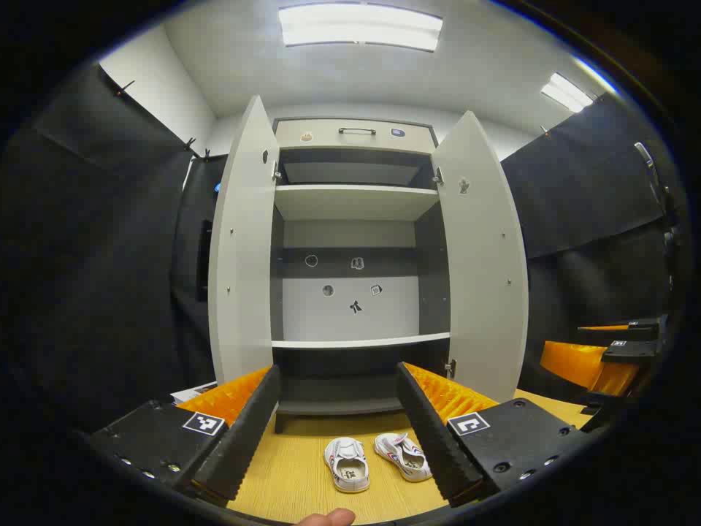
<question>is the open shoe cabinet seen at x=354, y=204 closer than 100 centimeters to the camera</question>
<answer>yes</answer>
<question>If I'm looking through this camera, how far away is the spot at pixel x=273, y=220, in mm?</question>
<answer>roughly 629 millimeters</answer>
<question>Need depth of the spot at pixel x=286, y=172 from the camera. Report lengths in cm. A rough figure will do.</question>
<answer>roughly 74 centimeters</answer>
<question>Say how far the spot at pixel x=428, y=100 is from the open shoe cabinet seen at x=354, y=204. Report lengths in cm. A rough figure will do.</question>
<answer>roughly 243 centimeters</answer>
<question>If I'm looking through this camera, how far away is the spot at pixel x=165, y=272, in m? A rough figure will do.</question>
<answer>roughly 0.82 meters</answer>
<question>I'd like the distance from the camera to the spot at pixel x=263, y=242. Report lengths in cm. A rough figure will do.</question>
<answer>roughly 49 centimeters</answer>
